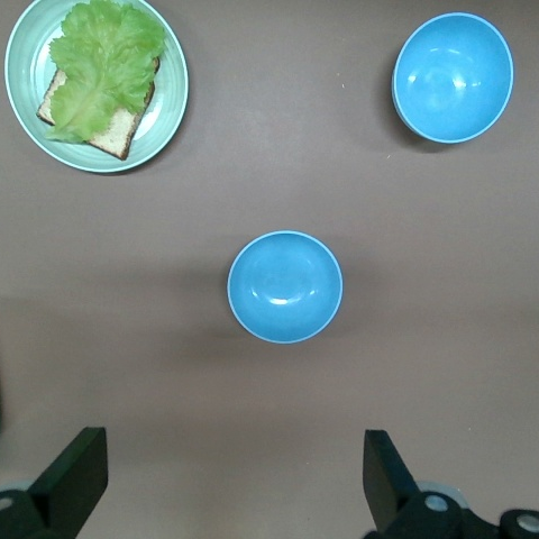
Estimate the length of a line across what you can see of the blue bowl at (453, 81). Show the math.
Real size: about 13.1 cm
Opposite edges: (393, 78), (512, 78)
Size in the image = 512 - 393 = 119 px
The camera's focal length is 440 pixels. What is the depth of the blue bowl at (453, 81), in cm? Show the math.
Distance = focal length * real size / size in the image = 440 * 13.1 / 119 = 48.4 cm
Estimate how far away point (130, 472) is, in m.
0.600
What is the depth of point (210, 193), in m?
0.530
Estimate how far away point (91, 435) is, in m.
0.141
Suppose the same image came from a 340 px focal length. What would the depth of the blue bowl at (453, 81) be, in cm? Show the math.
Distance = focal length * real size / size in the image = 340 * 13.1 / 119 = 37.4 cm
